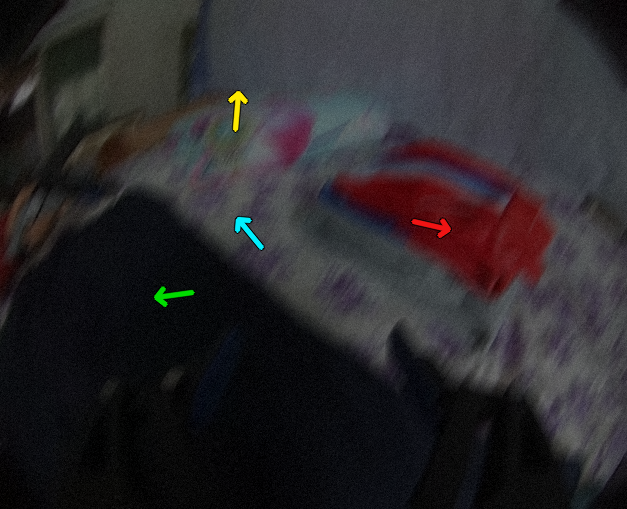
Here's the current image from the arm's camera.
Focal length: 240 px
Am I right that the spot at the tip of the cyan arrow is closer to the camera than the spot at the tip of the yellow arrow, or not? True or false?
true
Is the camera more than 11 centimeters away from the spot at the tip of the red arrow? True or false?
true
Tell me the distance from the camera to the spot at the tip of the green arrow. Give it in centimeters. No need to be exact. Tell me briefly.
Its depth is about 17 centimeters.
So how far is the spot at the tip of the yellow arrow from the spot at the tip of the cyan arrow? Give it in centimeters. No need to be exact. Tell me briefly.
~83 centimeters
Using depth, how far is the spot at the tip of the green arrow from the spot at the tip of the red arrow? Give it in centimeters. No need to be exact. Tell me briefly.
I'd say 25 centimeters.
